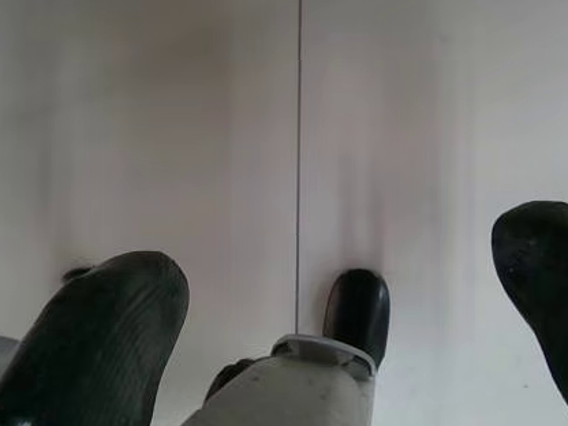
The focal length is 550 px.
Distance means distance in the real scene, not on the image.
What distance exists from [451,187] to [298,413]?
47.4 cm

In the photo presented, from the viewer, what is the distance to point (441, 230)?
24.45 inches

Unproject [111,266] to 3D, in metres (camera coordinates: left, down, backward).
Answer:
(0.028, 0.009, -0.088)

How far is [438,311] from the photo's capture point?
61.9 centimetres

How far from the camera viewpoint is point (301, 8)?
0.661 metres

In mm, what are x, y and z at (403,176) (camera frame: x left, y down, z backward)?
(-137, -42, -630)

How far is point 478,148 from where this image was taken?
2.025 ft

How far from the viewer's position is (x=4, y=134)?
75.6 cm

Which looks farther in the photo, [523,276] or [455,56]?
[455,56]

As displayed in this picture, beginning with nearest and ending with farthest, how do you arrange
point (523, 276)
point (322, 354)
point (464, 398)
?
point (523, 276)
point (322, 354)
point (464, 398)

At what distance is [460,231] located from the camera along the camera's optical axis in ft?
2.027

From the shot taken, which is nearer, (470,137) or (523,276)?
(523,276)

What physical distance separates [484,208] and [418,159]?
0.091 m

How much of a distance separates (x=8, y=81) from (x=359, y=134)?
50.5 centimetres

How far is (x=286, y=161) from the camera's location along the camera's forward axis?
2.145 ft

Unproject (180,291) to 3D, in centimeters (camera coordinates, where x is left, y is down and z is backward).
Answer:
(1.9, 1.5, -10.3)

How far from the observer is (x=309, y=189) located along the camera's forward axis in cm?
64.7

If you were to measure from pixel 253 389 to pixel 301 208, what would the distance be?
44.4 centimetres

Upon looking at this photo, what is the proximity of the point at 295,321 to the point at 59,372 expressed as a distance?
588 mm

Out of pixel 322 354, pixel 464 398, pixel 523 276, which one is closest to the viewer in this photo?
pixel 523 276

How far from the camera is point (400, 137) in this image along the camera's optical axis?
0.632 m

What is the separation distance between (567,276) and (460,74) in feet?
1.932
